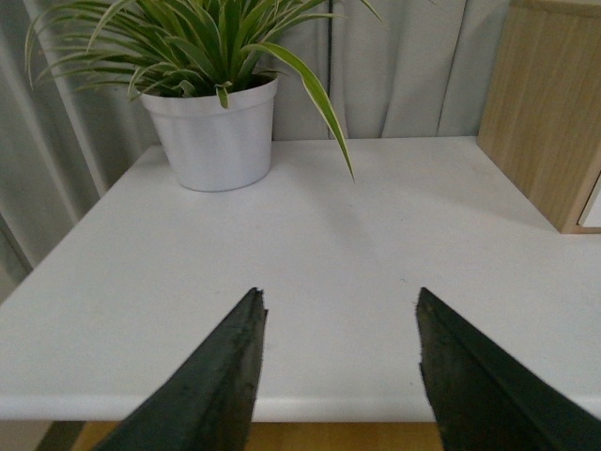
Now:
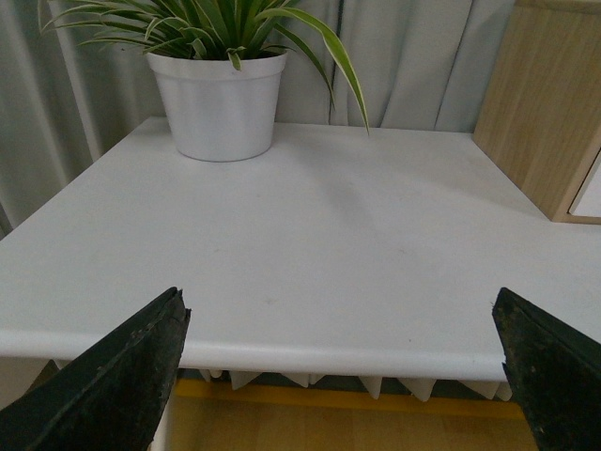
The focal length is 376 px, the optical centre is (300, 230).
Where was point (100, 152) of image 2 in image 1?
[104, 185]
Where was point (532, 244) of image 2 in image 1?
[541, 262]
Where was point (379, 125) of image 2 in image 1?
[380, 135]
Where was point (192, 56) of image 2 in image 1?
[182, 95]
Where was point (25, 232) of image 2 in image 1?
[33, 284]
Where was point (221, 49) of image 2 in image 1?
[210, 83]
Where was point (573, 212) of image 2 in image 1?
[583, 224]
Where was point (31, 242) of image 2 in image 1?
[38, 296]
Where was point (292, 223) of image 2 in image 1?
[292, 255]
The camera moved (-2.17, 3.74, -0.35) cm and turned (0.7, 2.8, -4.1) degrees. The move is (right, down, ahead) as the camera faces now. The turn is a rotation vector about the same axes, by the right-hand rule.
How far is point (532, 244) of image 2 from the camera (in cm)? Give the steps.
Match in image 1: (541, 262)
Lens distortion: small
Corrected for the turn = (541, 262) rotated by (-0.7, -2.8, 4.1) degrees = (513, 282)
Shift in y = 282 - 244 = 38 px
Pixels from centre = 282 - 230 = 52 px
Depth = (focal length * move down - pixels from centre * move ahead) / shift = (376 * 3.74 - 52 * (-0.35)) / 38 = (1406.24 - (-18.2)) / 38 = 1424.44 / 38 = 37.5 cm
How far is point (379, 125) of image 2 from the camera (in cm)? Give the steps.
Match in image 1: (380, 135)
Lens distortion: small
Corrected for the turn = (380, 135) rotated by (-0.7, -2.8, 4.1) degrees = (367, 146)
Shift in y = 146 - 125 = 21 px
Pixels from centre = 146 - 230 = -84 px
Depth = (focal length * move down - pixels from centre * move ahead) / shift = (376 * 3.74 - (-84) * (-0.35)) / 21 = (1406.24 - 29.4) / 21 = 1376.84 / 21 = 65.6 cm
